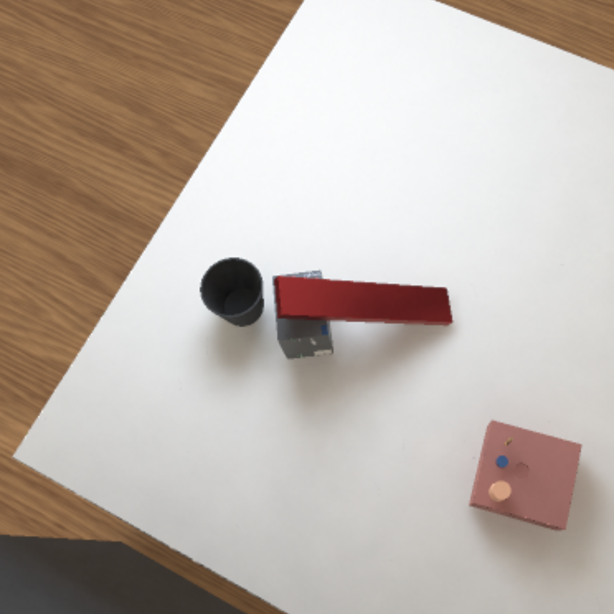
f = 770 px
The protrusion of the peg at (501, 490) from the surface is 4 centimetres.
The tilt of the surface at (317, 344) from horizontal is 89 degrees.
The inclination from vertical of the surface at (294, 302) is 60 degrees.
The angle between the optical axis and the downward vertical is 19 degrees.
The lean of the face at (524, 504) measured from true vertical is 90 degrees.
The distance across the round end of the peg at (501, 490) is 2 centimetres.
